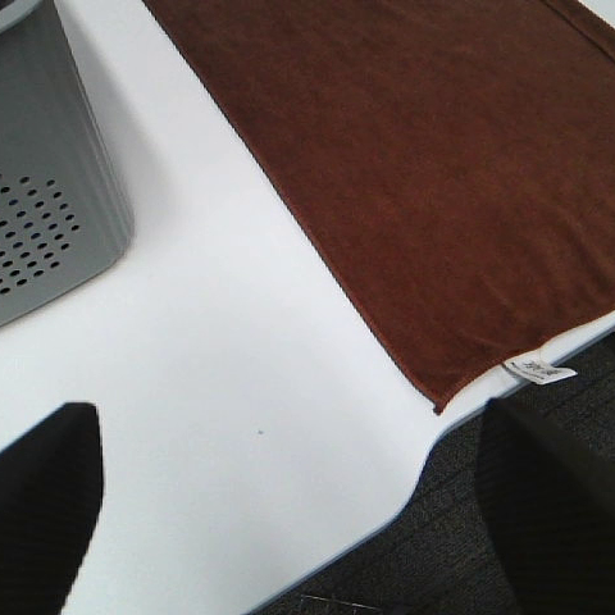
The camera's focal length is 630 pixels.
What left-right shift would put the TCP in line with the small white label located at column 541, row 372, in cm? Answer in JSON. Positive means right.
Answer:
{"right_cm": 15.2}
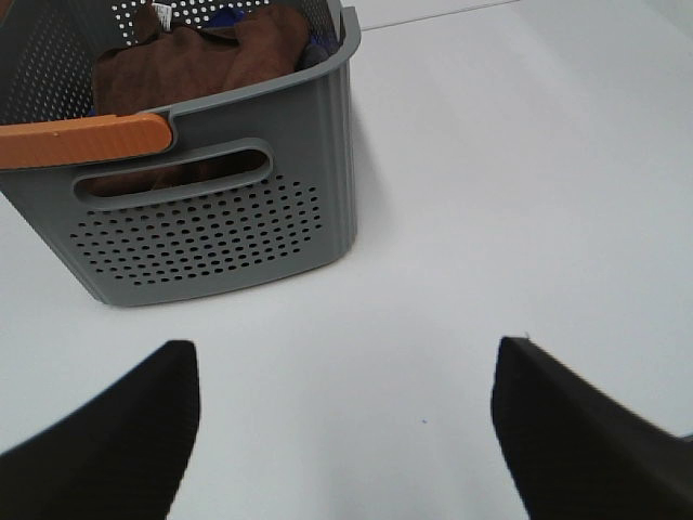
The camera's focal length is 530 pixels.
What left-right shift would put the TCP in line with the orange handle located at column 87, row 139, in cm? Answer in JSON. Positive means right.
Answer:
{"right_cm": -13.6}
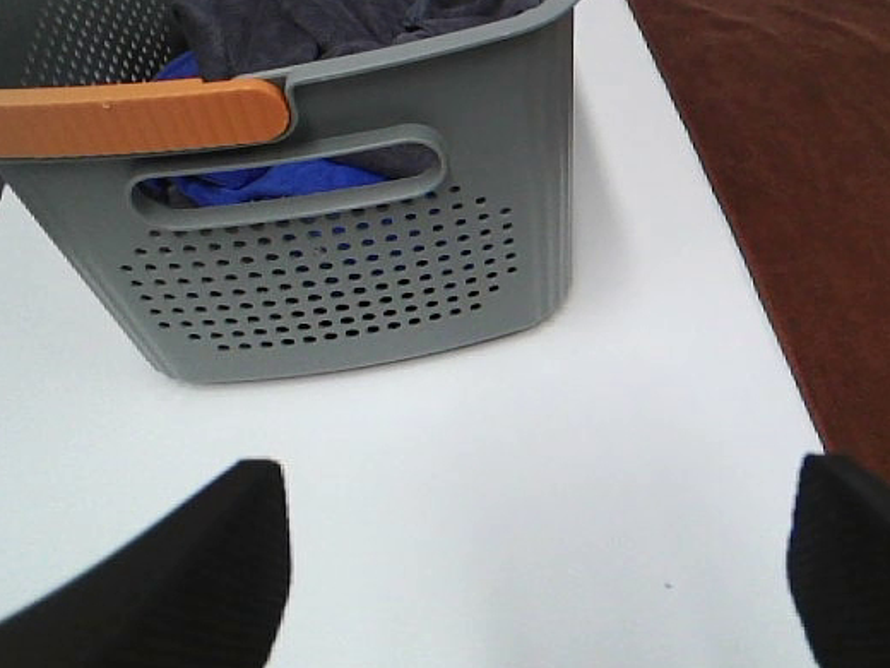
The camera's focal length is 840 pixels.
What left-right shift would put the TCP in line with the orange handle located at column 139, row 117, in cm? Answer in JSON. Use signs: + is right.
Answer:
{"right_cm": -13.4}
